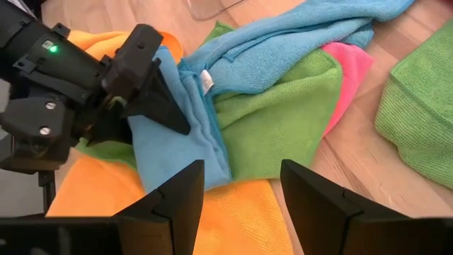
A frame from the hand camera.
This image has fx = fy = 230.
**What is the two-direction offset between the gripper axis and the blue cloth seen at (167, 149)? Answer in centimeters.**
To center the blue cloth seen at (167, 149) on the tool axis, the gripper moves 6.7 cm to the left and 4.5 cm down.

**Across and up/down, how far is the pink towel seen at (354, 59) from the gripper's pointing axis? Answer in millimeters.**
To line the gripper up with the pink towel seen at (354, 59) in its own frame, it should move 117 mm to the right and 41 mm up.

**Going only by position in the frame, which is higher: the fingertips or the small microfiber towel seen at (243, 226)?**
In the frame, the fingertips appear higher than the small microfiber towel seen at (243, 226).

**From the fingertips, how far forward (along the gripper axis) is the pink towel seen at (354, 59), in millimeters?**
135 mm ahead.

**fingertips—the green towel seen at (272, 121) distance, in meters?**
approx 0.125 m

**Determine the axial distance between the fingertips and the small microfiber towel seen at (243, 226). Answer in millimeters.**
72 mm more.

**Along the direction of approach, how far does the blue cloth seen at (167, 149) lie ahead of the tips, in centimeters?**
11.2 cm or so.

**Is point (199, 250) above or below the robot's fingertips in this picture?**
Point (199, 250) appears below the robot's fingertips in the picture.

